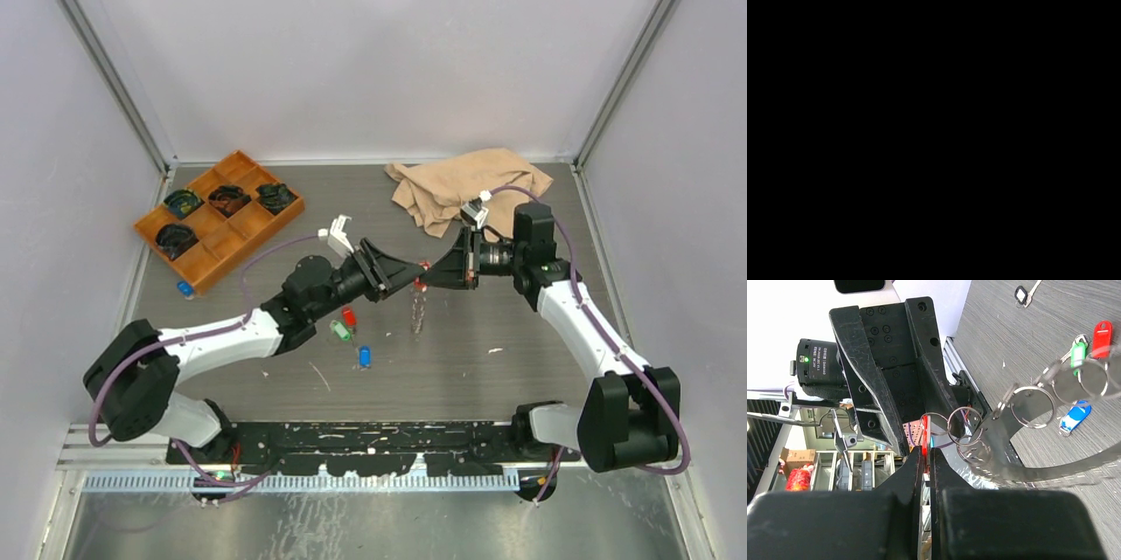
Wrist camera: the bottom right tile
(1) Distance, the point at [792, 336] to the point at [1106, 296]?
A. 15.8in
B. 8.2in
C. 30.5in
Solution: C. 30.5in
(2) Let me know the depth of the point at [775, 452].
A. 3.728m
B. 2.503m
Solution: A. 3.728m
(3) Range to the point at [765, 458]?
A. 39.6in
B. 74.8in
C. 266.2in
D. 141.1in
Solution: D. 141.1in
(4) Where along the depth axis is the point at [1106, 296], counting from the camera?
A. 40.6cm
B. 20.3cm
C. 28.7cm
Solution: C. 28.7cm
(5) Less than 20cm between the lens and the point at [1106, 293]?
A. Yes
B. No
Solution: B. No
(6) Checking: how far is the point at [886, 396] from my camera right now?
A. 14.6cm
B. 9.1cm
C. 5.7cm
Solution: A. 14.6cm
